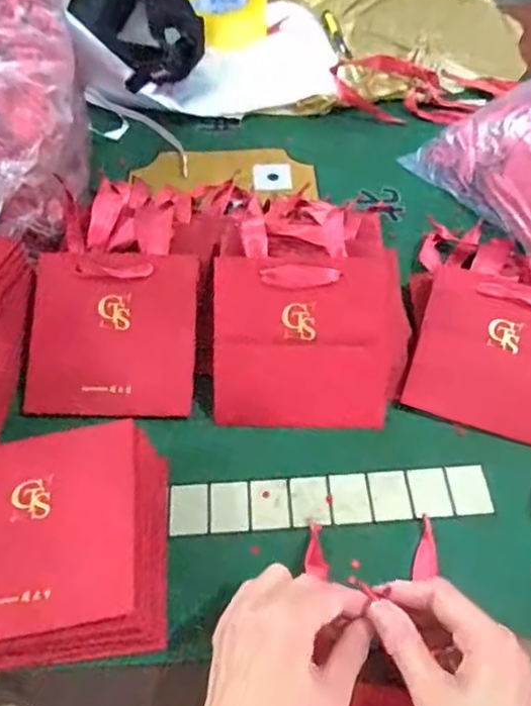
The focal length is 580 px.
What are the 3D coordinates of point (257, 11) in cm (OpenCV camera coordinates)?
(-1.1, -47.9, 80.9)

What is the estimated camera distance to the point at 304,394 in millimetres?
483

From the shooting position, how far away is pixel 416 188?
25.79 inches

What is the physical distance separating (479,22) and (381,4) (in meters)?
0.145

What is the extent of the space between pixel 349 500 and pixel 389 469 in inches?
1.67

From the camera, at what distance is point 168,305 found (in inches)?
19.77

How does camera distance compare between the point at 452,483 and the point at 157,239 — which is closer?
the point at 452,483

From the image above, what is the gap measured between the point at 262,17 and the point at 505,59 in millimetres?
345

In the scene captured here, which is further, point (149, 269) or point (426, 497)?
point (149, 269)

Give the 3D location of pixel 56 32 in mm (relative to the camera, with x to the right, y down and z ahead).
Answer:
(-193, -295, 537)

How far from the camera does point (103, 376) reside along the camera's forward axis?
0.494m

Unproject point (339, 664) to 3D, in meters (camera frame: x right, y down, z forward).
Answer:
(0.042, 0.178, 0.336)

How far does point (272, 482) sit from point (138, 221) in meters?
0.264

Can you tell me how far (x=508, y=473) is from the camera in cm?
45.4

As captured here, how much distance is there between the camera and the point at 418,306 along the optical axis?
539 mm

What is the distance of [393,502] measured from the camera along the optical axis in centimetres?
44.9

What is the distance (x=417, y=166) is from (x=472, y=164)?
68mm

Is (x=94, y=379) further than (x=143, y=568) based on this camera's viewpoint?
Yes

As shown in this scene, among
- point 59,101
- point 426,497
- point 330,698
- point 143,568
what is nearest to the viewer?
point 330,698

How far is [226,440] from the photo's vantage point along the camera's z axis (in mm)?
478

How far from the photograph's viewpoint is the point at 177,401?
1.623 feet

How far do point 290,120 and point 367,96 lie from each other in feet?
0.355

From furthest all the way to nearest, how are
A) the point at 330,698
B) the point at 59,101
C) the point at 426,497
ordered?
1. the point at 59,101
2. the point at 426,497
3. the point at 330,698
